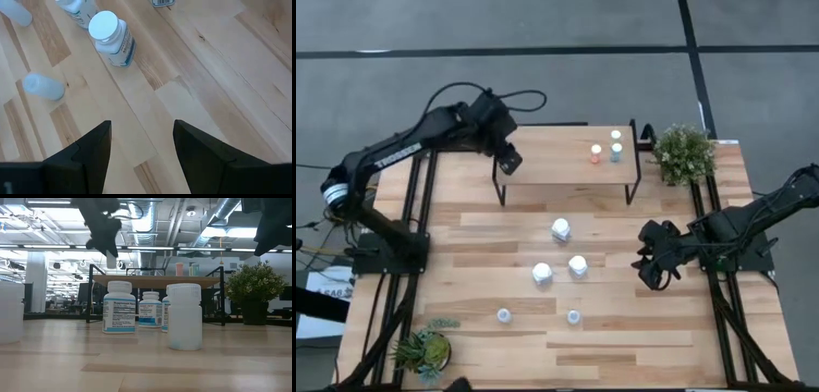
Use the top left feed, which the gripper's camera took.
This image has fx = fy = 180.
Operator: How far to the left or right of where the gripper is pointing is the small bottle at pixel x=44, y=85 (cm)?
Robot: 13.9 left
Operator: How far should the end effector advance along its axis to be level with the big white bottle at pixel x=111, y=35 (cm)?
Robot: 12.9
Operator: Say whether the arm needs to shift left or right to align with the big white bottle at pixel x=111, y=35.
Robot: left
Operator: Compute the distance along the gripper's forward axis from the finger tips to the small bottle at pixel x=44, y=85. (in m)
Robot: 0.164
